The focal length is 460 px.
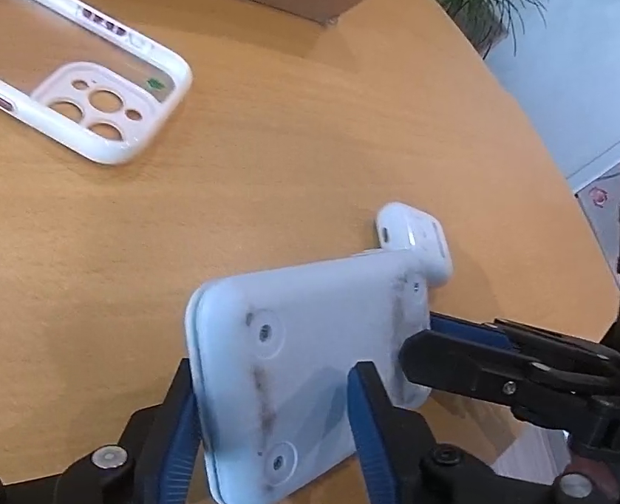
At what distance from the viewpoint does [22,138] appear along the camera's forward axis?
0.125m

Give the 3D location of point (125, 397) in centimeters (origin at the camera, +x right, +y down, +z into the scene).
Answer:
(-5.0, 4.0, 11.3)

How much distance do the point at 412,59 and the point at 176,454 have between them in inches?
17.96

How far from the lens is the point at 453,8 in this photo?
4.495 feet

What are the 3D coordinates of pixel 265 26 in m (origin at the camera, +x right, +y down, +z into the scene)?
(-0.027, -0.146, 0.268)

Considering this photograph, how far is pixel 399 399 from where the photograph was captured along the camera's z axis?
0.516 ft

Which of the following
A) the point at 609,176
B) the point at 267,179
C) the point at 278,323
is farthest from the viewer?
the point at 609,176

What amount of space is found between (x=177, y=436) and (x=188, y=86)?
144 mm

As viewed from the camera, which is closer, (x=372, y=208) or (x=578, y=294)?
(x=372, y=208)

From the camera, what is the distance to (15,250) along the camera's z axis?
0.359ft

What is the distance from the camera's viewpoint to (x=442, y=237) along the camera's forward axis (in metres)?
0.239

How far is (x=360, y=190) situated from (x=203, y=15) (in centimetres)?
13.4

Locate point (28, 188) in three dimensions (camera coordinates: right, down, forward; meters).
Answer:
(-0.086, -0.020, 0.119)

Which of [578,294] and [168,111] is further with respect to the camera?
[578,294]

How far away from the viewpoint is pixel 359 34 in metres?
0.377

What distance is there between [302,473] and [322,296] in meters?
0.052

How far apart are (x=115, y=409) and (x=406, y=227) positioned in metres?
0.163

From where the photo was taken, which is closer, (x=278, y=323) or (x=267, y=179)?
(x=278, y=323)

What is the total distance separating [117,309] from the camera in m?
0.123

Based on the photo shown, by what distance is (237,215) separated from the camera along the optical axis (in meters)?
0.175

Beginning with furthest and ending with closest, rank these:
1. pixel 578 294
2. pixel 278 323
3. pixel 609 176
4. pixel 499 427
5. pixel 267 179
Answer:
pixel 609 176 → pixel 578 294 → pixel 499 427 → pixel 267 179 → pixel 278 323

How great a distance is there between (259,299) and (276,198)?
0.092 m

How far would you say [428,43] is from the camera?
0.518 meters
